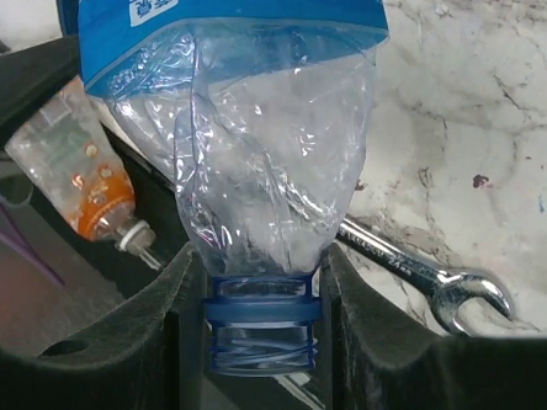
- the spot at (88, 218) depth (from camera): 412 millimetres
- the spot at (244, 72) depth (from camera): 122 millimetres
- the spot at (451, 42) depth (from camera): 281 millimetres
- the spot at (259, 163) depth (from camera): 123 millimetres
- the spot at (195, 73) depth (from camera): 121 millimetres
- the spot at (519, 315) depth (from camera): 293 millimetres
